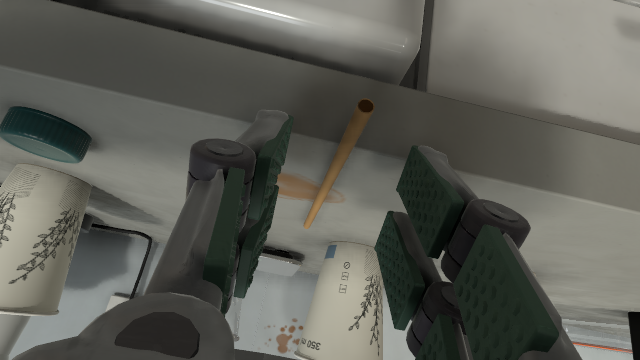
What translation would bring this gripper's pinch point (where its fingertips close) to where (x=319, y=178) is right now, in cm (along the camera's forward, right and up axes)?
(7.1, -0.7, 1.1)

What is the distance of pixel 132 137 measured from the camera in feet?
0.635

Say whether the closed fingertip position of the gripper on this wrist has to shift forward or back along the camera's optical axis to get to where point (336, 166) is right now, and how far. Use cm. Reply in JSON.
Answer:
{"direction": "forward", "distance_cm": 3.6}

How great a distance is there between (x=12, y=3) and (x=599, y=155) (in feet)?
0.940

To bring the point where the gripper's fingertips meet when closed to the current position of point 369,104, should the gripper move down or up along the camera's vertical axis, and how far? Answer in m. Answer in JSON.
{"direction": "up", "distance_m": 0.036}

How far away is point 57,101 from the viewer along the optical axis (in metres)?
0.168

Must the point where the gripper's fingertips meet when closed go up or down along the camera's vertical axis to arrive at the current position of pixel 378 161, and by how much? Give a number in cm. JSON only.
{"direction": "up", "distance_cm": 1.9}

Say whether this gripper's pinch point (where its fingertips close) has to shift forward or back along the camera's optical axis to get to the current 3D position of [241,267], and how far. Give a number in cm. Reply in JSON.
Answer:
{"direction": "back", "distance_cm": 2.3}

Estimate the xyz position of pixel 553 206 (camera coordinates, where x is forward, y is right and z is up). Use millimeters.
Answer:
(177, 118, -13)

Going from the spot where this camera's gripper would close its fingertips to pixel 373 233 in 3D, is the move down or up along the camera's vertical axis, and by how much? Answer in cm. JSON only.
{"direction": "down", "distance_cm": 3.6}

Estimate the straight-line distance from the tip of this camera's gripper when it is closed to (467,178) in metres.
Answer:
0.073

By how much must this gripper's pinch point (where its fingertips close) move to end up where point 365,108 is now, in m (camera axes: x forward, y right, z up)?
(-0.004, 0.010, 0.036)

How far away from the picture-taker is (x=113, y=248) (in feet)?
2.210

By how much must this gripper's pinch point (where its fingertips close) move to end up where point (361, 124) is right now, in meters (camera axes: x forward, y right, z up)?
(-0.003, 0.008, 0.030)

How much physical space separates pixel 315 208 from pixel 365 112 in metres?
0.128

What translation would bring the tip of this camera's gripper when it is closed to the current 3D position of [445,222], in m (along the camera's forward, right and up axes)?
(-0.031, 0.028, -0.002)

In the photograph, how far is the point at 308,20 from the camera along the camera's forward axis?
181 mm

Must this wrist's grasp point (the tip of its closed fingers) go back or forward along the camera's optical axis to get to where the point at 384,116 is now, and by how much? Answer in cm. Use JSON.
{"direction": "forward", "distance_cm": 3.6}

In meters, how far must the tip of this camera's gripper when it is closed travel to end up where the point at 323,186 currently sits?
0.068
